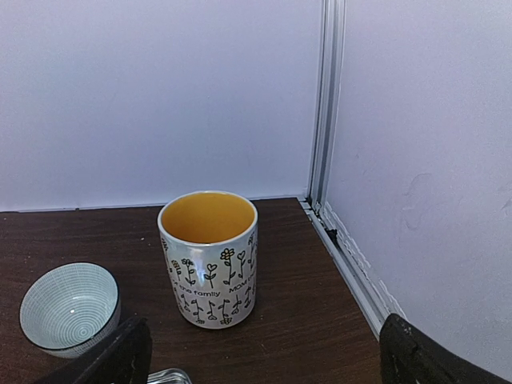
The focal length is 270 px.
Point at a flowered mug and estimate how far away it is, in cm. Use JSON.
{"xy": [209, 228], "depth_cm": 27.5}
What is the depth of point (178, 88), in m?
0.422
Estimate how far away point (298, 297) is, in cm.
29.7
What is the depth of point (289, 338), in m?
0.247
